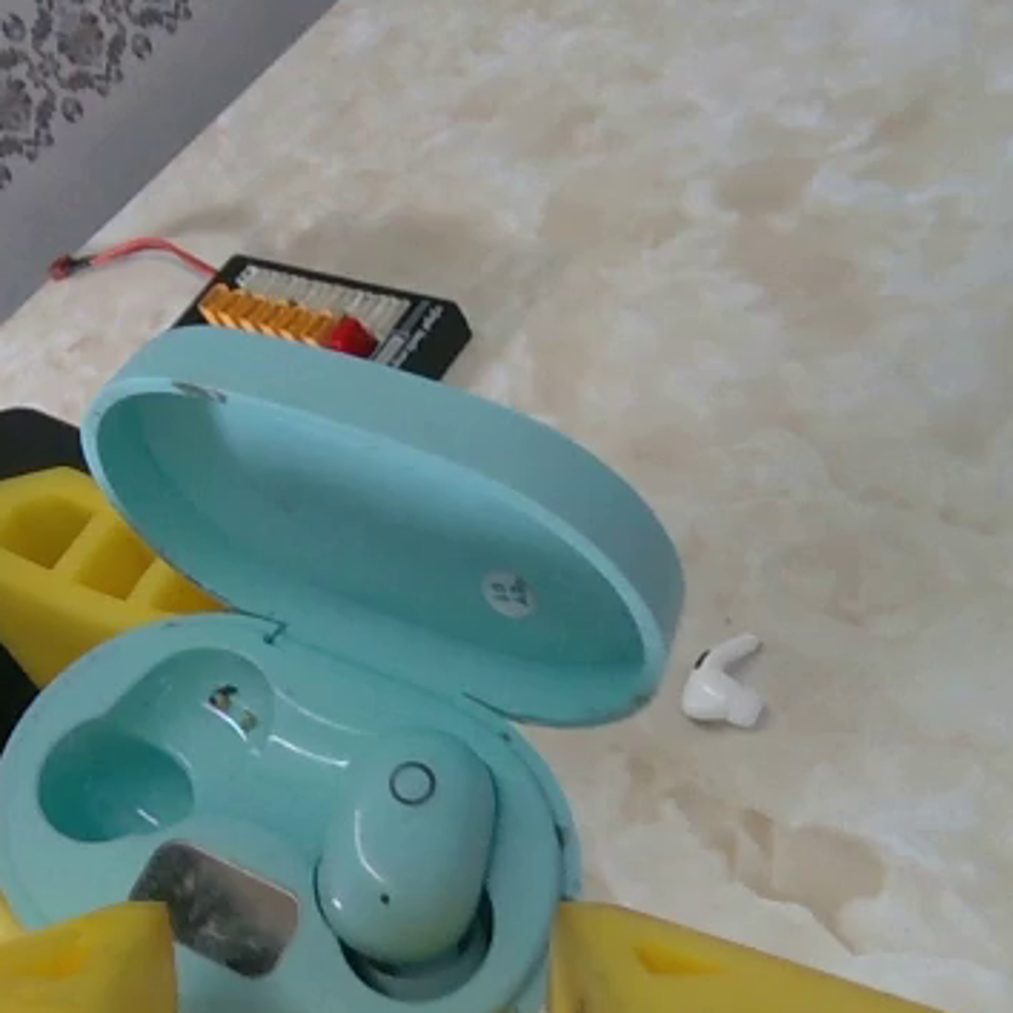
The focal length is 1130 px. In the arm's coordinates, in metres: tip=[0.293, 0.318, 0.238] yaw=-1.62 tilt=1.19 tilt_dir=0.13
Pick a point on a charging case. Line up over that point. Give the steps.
Charging case: pixel (299, 825)
Spot straight below the gripper: (373, 969)
Gap right in the picture ≈ -0.008 m
Gap up in the picture ≈ 0.014 m
Picture right, in the arm's axes = (cos(yaw), sin(yaw)) = (cos(-1.62), sin(-1.62)) = (-0.049, -0.999)
Picture up, in the arm's axes = (-sin(yaw), cos(yaw)) = (0.999, -0.049)
Move = gap right × picture right + gap up × picture up = -0.008 × (-0.049, -0.999) + 0.014 × (0.999, -0.049) = (0.014, 0.007) m
Goal = tip + move = (0.293, 0.318) + (0.014, 0.007) = (0.307, 0.325) m
Distance to move = √(0.014² + 0.007²) = 0.016 m
Lined up to begin with (within 0.02 m)? 0.016 < 0.02, so yes
